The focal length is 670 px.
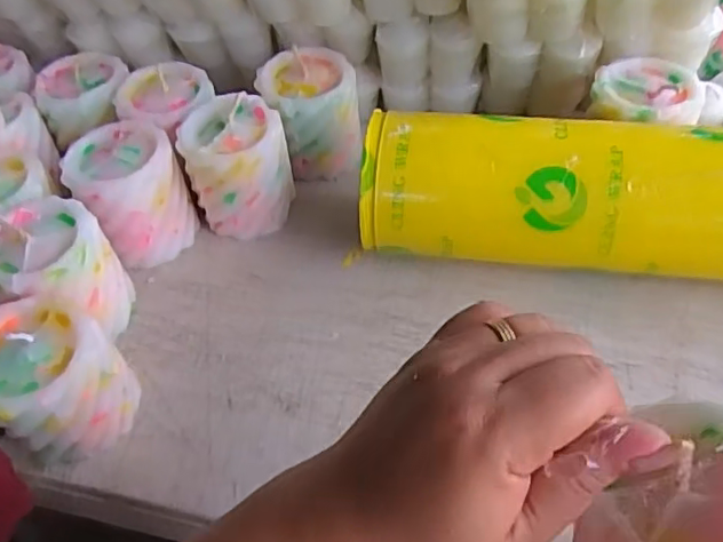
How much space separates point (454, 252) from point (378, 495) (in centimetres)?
21.8

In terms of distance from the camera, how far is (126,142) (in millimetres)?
427

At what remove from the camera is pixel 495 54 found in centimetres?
47.1

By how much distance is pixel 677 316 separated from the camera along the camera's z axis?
0.41 m

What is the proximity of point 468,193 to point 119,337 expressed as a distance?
23.2cm

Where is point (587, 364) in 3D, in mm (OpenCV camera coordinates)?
(66, 27, 196)

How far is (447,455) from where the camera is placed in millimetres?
191

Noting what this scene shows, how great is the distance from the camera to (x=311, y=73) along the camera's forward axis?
47.0 cm

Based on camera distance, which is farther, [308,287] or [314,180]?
[314,180]

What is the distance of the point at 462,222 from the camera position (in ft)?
1.27

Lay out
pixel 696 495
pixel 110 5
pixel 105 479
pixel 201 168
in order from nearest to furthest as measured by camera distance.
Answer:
pixel 696 495, pixel 105 479, pixel 201 168, pixel 110 5

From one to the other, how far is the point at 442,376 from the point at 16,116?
388 millimetres

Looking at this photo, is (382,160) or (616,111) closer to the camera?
(382,160)

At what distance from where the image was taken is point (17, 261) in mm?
374

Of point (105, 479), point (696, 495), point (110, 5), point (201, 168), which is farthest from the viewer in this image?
point (110, 5)

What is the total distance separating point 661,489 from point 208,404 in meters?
0.26

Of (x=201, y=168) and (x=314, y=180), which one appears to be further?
(x=314, y=180)

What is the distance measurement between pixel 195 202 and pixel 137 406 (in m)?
0.15

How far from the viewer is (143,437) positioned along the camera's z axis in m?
0.38

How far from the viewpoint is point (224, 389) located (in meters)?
0.39

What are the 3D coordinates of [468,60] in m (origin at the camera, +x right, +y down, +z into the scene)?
(0.076, -0.150, 0.480)

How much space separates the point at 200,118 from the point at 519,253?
0.727 ft

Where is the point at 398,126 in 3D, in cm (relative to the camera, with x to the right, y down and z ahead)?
(2.2, -8.4, 39.0)
